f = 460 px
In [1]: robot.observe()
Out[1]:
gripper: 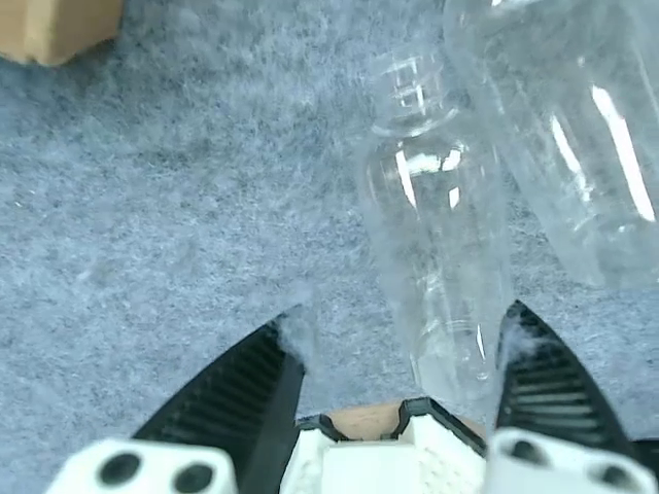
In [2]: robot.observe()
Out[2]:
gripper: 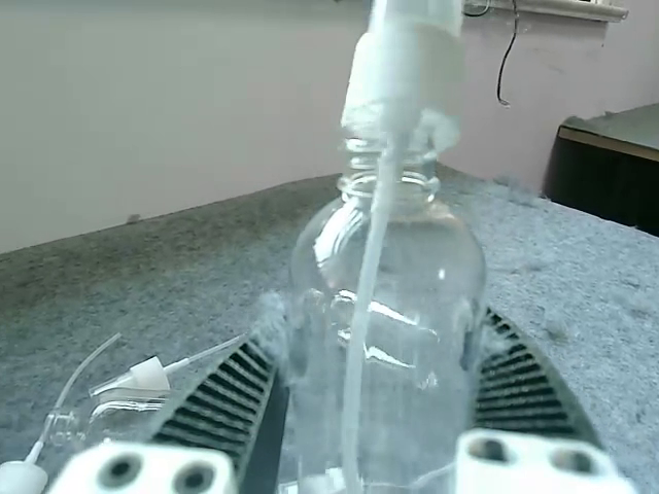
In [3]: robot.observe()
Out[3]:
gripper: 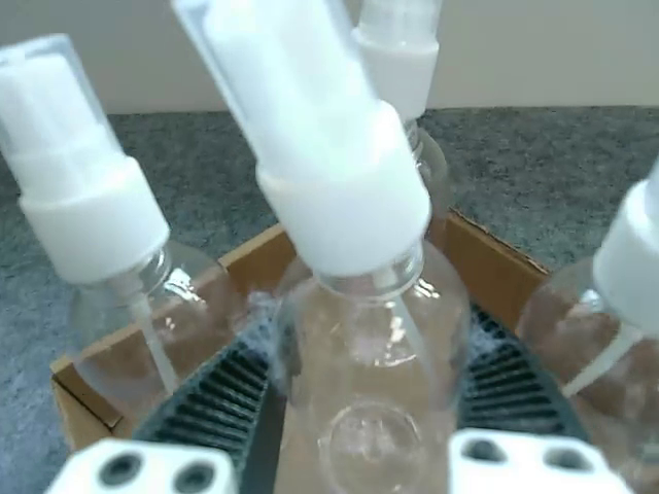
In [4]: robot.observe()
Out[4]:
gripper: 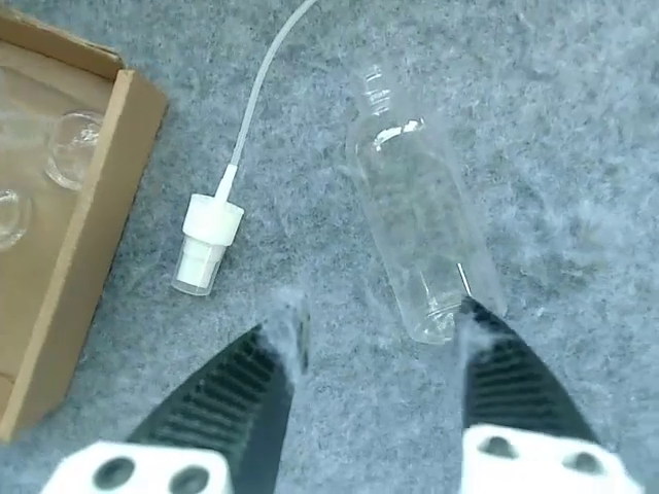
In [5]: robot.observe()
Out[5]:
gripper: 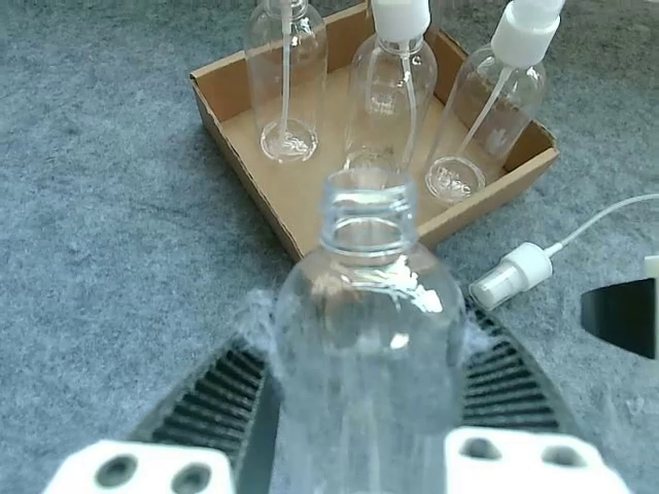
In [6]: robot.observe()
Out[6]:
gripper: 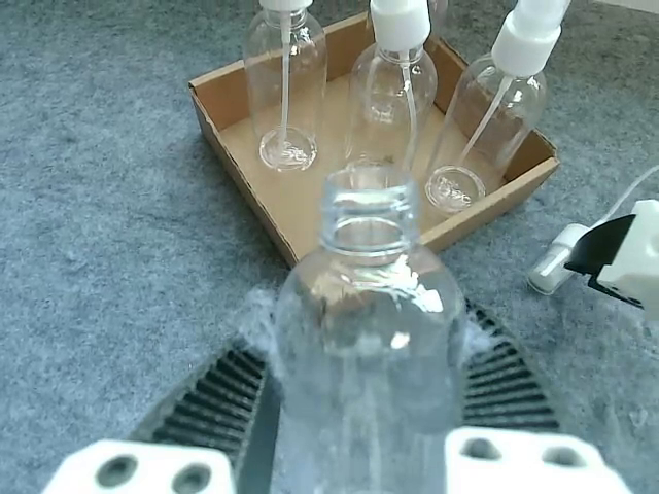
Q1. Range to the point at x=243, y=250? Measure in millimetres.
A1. roughly 267 millimetres

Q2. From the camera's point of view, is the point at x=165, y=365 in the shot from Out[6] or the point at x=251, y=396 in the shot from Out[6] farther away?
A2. the point at x=165, y=365 in the shot from Out[6]

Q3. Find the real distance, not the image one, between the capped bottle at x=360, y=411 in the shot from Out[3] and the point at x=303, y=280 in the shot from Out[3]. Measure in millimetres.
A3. roughly 30 millimetres

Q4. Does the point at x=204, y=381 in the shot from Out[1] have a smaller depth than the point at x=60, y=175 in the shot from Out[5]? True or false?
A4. true

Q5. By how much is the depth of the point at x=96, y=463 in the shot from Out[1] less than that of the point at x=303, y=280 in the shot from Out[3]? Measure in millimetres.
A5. 20 millimetres

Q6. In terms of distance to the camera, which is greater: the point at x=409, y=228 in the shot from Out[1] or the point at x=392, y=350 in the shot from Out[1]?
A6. the point at x=392, y=350 in the shot from Out[1]

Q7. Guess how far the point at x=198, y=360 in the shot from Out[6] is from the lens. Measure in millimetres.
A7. roughly 236 millimetres

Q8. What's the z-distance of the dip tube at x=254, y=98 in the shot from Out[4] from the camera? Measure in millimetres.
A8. roughly 209 millimetres

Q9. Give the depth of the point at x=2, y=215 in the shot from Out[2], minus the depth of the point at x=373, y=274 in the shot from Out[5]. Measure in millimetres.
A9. 305 millimetres

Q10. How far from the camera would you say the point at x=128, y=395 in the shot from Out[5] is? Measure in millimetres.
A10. roughly 228 millimetres

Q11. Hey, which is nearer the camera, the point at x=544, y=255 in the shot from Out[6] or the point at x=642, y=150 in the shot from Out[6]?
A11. the point at x=544, y=255 in the shot from Out[6]

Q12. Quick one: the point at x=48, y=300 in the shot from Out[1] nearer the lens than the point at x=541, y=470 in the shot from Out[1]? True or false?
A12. false

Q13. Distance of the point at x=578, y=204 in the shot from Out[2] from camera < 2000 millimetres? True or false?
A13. true

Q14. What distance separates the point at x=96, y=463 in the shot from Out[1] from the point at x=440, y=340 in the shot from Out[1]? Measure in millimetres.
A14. roughly 148 millimetres

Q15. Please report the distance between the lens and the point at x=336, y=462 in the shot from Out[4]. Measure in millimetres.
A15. roughly 219 millimetres

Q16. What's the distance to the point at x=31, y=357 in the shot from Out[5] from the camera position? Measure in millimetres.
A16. roughly 234 millimetres

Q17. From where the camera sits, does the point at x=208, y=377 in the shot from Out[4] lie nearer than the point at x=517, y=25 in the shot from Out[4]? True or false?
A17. true

